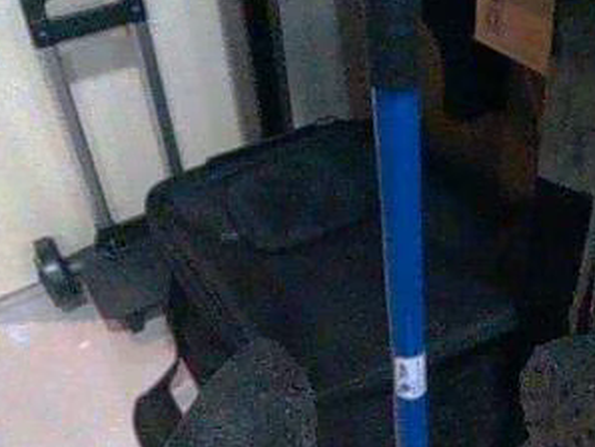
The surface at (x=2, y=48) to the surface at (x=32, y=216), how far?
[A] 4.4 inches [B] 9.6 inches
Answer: [B] 9.6 inches
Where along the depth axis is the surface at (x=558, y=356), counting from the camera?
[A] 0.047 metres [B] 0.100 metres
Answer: [B] 0.100 metres
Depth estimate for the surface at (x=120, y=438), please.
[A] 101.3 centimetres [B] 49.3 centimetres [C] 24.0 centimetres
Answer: [A] 101.3 centimetres
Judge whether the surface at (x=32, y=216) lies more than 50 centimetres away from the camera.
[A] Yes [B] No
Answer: [A] Yes
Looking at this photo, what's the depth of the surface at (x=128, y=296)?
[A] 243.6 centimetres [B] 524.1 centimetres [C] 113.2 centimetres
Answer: [C] 113.2 centimetres
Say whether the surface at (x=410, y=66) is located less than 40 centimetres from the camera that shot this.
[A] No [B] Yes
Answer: [B] Yes
